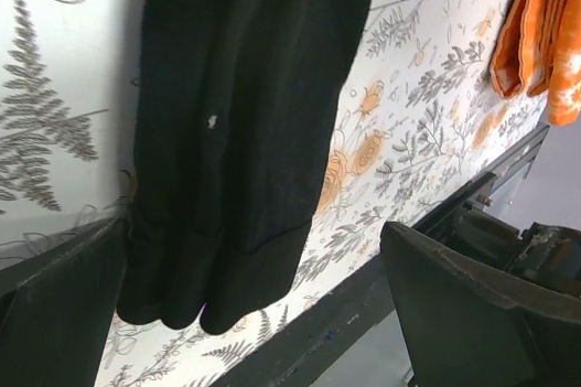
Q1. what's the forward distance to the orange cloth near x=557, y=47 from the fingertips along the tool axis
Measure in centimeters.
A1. 20.6 cm

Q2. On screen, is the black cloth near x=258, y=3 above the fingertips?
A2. yes

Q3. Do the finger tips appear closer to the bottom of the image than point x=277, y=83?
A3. yes

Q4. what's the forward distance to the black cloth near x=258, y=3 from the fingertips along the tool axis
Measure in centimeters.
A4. 4.0 cm

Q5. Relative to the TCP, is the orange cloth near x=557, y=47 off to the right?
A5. yes

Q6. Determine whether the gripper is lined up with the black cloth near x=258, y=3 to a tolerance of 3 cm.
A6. no

